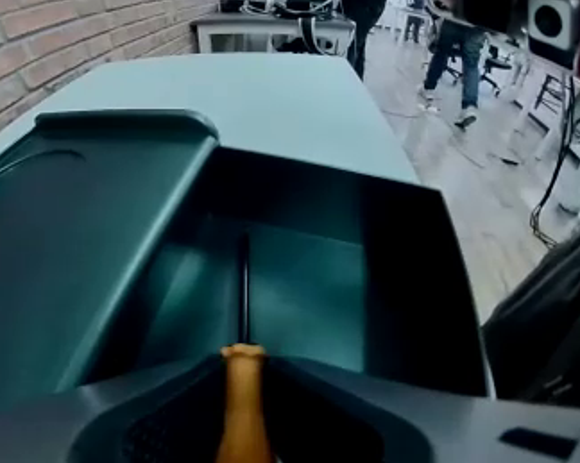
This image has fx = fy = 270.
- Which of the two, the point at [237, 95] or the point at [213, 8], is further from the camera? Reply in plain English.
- The point at [213, 8], I'd say.
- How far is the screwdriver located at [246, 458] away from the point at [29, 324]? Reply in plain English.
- The distance is about 9.1 cm.
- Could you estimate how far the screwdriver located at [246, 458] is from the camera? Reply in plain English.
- 8.1 cm.
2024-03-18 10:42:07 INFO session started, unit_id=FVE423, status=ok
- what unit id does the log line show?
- unit id FVE423
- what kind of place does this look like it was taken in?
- it looks like an indoor lab or workshop with a brick wall and a light floor.
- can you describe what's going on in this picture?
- a gripper is holding a tool with an orange-brown handle and a dark shaft over an open dark green container on a pale table. a brick wall runs along the left side. in the background, people are standing or walking on a light floor near desks and chairs.
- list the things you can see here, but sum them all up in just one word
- workspace
